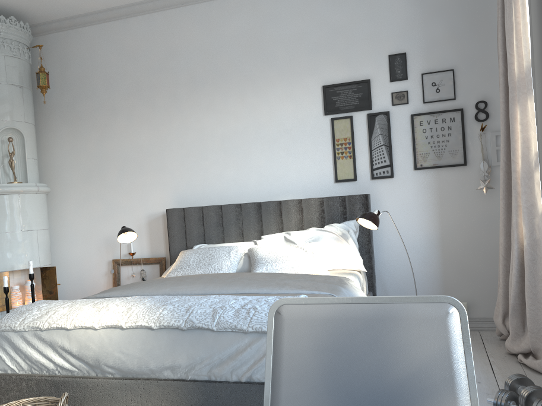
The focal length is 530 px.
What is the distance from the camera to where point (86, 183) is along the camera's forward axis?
4.80m

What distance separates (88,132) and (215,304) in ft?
10.2

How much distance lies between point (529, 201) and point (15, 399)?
2761 millimetres

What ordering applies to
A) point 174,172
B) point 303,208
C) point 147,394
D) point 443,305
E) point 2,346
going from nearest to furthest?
1. point 443,305
2. point 147,394
3. point 2,346
4. point 303,208
5. point 174,172

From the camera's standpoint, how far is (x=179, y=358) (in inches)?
82.4

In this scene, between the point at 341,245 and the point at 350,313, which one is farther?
the point at 341,245

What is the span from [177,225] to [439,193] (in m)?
2.09

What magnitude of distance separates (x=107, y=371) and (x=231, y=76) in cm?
282

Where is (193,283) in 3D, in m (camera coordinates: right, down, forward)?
(-0.45, 0.46, 2.99)

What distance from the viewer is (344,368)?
110 cm

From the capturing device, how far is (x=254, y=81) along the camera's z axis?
4.32m

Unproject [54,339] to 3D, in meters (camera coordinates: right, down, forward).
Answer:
(-0.96, 0.61, 2.30)

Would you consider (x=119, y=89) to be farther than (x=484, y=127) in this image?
Yes

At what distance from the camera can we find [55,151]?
193 inches

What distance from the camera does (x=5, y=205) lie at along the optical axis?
14.0 ft

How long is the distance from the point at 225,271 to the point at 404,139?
168cm

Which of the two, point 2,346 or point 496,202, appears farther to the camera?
point 496,202

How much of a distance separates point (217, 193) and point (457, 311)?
347cm

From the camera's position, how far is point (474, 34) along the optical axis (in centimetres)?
385

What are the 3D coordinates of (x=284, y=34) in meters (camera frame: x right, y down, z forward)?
(0.11, -1.34, 4.24)

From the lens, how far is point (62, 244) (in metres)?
4.89

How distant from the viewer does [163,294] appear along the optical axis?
2.97 metres

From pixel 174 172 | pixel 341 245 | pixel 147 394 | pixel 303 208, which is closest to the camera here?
pixel 147 394
